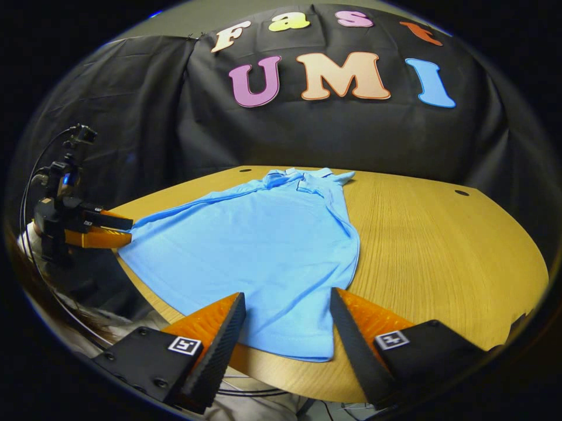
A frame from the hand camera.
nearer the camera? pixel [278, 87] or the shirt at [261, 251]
the shirt at [261, 251]
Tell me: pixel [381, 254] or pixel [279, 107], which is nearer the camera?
pixel [381, 254]
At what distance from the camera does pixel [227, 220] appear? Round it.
32 cm
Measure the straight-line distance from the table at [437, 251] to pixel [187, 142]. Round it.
118 cm
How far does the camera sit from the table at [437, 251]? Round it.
17 cm
